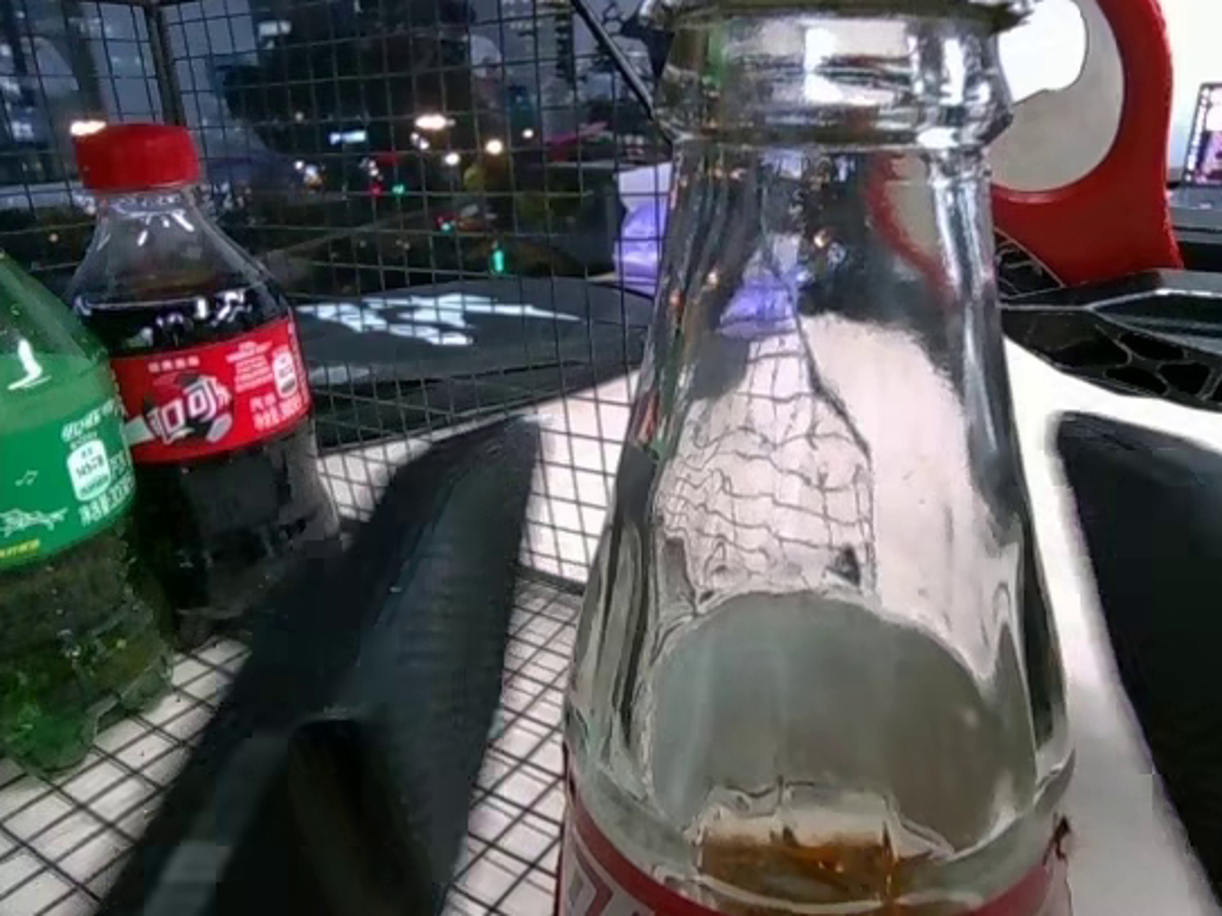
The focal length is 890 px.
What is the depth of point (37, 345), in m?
0.212
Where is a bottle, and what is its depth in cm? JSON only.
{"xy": [82, 649], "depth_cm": 22.7}
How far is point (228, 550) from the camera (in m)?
0.272
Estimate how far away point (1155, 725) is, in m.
0.079
